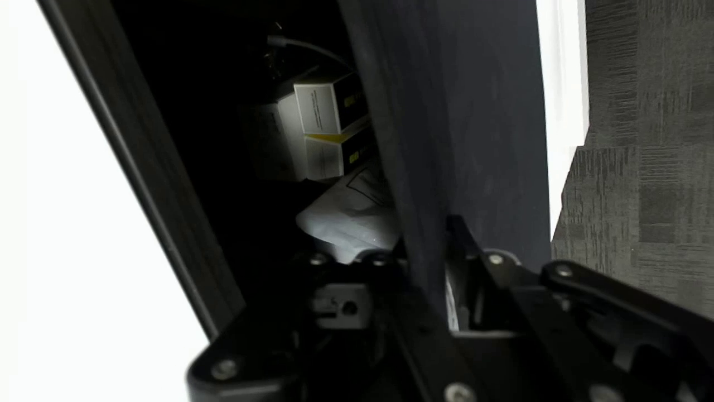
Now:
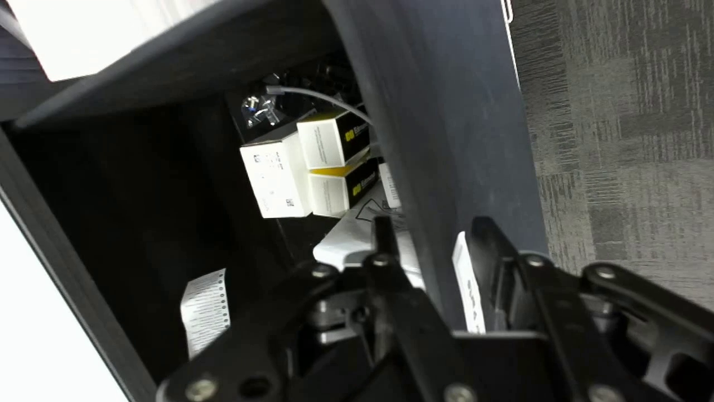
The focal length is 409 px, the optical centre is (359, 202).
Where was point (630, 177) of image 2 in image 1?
[692, 156]
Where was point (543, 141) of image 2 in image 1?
[598, 111]
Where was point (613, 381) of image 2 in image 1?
on the gripper
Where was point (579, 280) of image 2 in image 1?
on the gripper
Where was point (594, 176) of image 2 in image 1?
[652, 152]
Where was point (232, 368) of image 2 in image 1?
on the gripper
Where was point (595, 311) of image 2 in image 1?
on the gripper
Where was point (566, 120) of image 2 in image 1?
[629, 88]
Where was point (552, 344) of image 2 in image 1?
on the gripper
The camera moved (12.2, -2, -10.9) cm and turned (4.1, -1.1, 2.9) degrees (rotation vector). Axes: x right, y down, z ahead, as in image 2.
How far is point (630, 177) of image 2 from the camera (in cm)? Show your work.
In image 1: (692, 156)
Lens distortion: small
Corrected for the turn = (692, 156) rotated by (-4.1, 1.1, -2.9) degrees = (701, 168)
Shift in x = 701 - 630 = 71 px
Pixels from centre = 701 - 359 = 342 px
Depth = (focal length · move right - pixels from centre · move ahead) / shift = (409 · 12.2 - 342 · (-10.9)) / 71 = (4989.8 - (-3727.8)) / 71 = 8717.6 / 71 = 122.8 cm
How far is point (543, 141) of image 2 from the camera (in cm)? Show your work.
In image 1: (598, 111)
Lens distortion: small
Corrected for the turn = (598, 111) rotated by (-4.1, 1.1, -2.9) degrees = (601, 128)
Shift in x = 601 - 543 = 58 px
Pixels from centre = 601 - 359 = 242 px
Depth = (focal length · move right - pixels from centre · move ahead) / shift = (409 · 12.2 - 242 · (-10.9)) / 58 = (4989.8 - (-2637.8)) / 58 = 7627.6 / 58 = 131.5 cm
